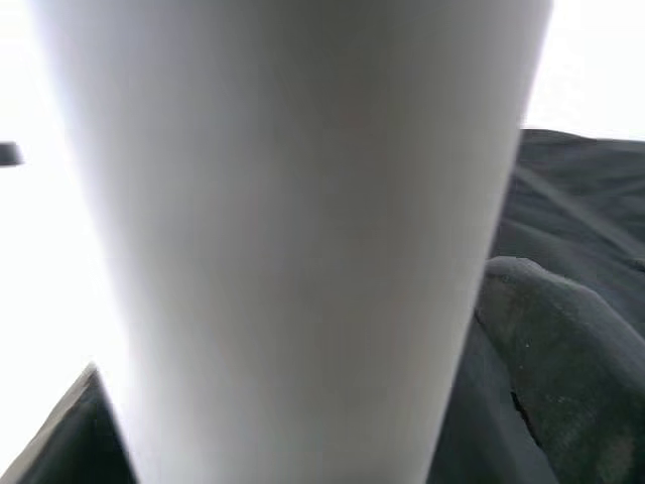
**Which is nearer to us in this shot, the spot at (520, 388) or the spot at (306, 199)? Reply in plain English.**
The spot at (306, 199) is nearer the lens.

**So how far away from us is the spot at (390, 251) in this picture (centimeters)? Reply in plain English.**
It's roughly 4.3 cm from the lens.

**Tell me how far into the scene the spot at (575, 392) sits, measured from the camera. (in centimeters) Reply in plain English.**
Approximately 6.3 cm.

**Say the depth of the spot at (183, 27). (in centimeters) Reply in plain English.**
Around 3.5 cm.

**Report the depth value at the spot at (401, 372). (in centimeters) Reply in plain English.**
Looks like 5.7 cm.

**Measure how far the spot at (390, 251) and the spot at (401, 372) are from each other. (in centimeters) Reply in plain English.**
They're about 2.3 cm apart.

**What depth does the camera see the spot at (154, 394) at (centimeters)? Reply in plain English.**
About 5.6 cm.

